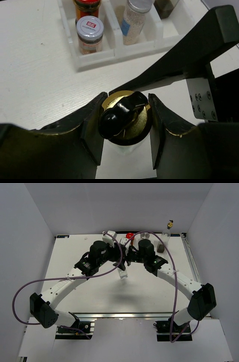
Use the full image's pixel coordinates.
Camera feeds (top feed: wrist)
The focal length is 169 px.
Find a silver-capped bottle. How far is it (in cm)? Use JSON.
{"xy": [136, 16], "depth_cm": 39.5}
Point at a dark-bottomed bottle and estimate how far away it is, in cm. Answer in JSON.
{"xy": [164, 5], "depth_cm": 52.3}
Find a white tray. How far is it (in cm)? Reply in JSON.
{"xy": [98, 58], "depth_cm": 43.3}
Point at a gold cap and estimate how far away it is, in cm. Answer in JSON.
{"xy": [129, 121], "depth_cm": 10.9}
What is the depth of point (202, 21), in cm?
9.3
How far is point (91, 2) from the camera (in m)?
0.370
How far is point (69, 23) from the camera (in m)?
0.480
